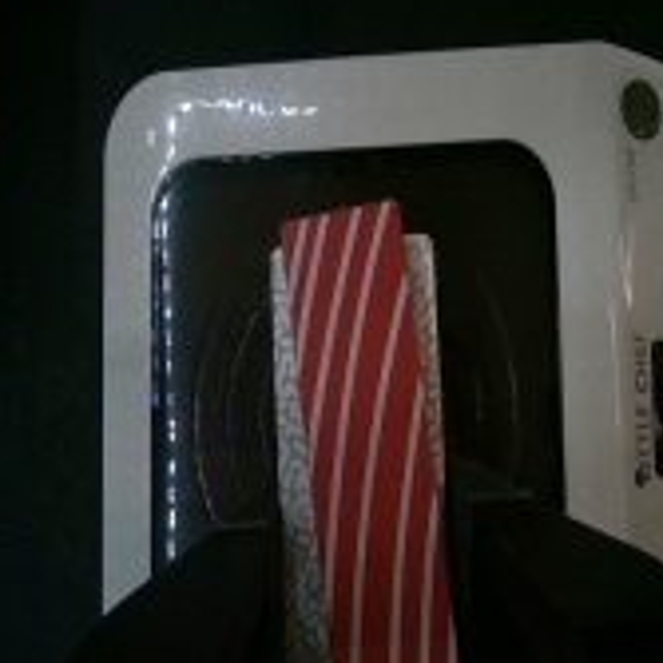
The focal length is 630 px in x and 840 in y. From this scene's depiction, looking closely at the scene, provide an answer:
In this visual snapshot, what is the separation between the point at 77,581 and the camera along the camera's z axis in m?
0.17

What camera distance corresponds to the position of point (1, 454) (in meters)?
0.18

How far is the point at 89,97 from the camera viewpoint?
18.5 centimetres

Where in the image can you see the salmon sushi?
[371, 442]

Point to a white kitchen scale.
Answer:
(184, 164)

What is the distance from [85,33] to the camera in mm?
187

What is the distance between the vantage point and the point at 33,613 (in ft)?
0.56

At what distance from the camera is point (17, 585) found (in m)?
0.17

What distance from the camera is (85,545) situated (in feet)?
0.56
